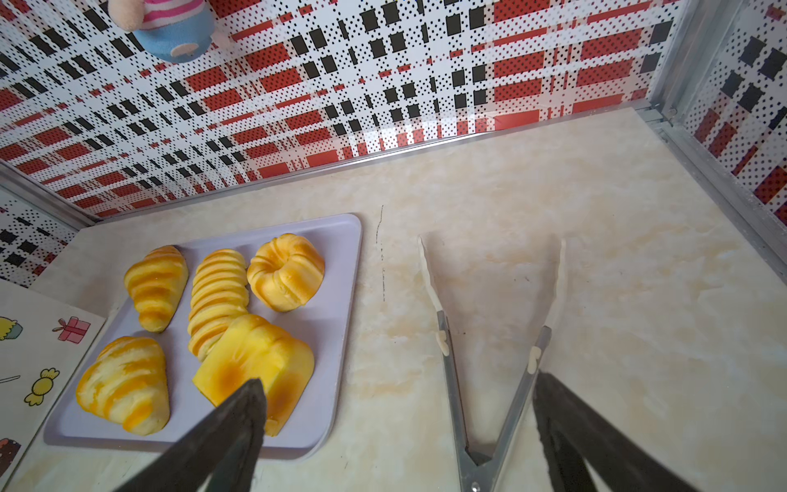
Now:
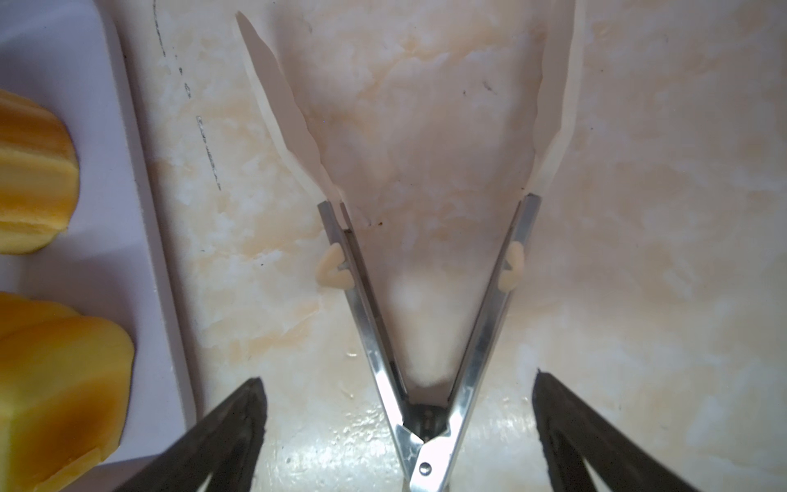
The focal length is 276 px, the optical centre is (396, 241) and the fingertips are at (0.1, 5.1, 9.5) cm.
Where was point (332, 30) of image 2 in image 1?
[453, 245]
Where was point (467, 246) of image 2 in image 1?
[513, 355]
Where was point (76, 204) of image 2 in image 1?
[313, 295]
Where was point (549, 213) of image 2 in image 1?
[562, 345]
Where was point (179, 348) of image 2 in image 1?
[340, 376]
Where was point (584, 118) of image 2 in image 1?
[579, 301]
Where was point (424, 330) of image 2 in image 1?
[483, 403]
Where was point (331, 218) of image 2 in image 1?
[443, 319]
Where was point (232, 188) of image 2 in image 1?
[390, 301]
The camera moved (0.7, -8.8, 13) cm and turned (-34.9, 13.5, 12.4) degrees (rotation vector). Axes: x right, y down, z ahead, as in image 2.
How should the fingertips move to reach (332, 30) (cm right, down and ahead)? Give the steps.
In image 1: (453, 245)
Lens distortion: small
Corrected for the turn = (453, 245) rotated by (34.9, -13.5, -12.4) degrees = (369, 49)
Shift in x = 369 - 332 = 37 px
Pixels from centre = 369 - 396 = -27 px
Depth = (focal length · move right - pixels from centre · move ahead) / shift = (276 · 0.7 - (-27) · 13) / 37 = (193.2 - (-351)) / 37 = 544.2 / 37 = 14.7 cm
Right of the camera ≈ -3.4 cm
Down from the camera ≈ -10.5 cm
From the fingertips = (right, down, depth) - fingertips = (-3.4, -10.5, 14.7) - (0.1, 5.1, 9.5) = (-3.5, -15.6, 5.2) cm
Between the fingers? no
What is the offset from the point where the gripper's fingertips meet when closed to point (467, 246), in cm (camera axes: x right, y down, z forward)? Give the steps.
In image 1: (513, 355)
Lens distortion: small, but non-square pixels can throw off triangulation
Estimated depth ≈ 14.2 cm
Right of the camera = (x - centre x) · depth / focal length = (467 - 396) · 14.2 / 276 = 3.7 cm
Down from the camera = (y - centre y) · depth / focal length = (246 - 241) · 14.2 / 276 = 0.3 cm
From the fingertips = (right, down, depth) - fingertips = (3.7, 0.3, 14.2) - (0.1, 5.1, 9.5) = (3.6, -4.8, 4.7) cm
Between the fingers? no
